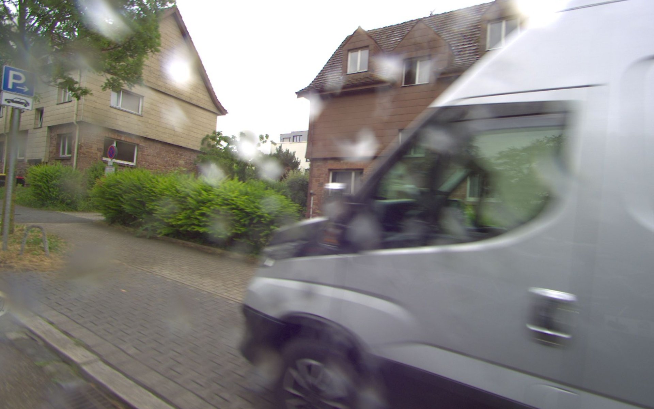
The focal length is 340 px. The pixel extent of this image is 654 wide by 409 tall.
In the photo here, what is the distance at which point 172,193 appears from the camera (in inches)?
346

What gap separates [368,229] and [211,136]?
21.3m

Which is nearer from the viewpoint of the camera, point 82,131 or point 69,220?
point 69,220

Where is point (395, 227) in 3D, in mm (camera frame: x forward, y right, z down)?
(1875, 376, 72)

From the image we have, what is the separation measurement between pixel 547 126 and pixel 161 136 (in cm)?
2180

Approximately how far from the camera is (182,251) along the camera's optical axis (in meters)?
7.82

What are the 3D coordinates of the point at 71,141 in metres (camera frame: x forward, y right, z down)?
(19.40, -14.82, -4.03)

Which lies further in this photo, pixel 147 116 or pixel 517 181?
pixel 147 116

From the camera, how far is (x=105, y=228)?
999 centimetres

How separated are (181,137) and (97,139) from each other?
481 centimetres

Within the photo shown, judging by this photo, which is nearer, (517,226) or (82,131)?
(517,226)

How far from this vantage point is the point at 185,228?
27.9 feet

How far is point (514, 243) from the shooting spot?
1.46 metres

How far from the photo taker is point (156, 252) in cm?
739

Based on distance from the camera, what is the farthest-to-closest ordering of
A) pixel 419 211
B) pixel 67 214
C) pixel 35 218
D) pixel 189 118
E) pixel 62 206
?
pixel 189 118 → pixel 62 206 → pixel 67 214 → pixel 35 218 → pixel 419 211

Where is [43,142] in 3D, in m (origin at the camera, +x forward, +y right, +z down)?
(18.58, -15.77, -3.77)

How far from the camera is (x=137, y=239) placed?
8.73 m

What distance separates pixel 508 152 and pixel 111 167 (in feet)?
57.7

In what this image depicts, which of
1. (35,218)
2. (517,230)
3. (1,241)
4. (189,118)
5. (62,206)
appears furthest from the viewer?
(189,118)

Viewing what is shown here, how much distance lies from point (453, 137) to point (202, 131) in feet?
75.9

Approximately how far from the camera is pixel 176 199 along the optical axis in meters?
8.77

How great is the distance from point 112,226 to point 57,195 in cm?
525

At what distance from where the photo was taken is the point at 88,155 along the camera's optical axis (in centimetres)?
1691
